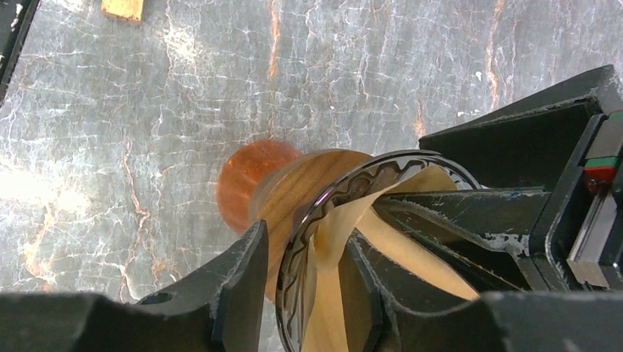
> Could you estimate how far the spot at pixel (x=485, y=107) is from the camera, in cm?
42.1 cm
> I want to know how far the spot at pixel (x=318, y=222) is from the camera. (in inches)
5.5 in
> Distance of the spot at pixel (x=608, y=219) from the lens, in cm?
9.3 cm
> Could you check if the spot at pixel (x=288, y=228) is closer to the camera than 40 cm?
Yes
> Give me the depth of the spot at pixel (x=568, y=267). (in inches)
3.7 in
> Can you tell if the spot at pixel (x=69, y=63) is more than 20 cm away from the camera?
Yes
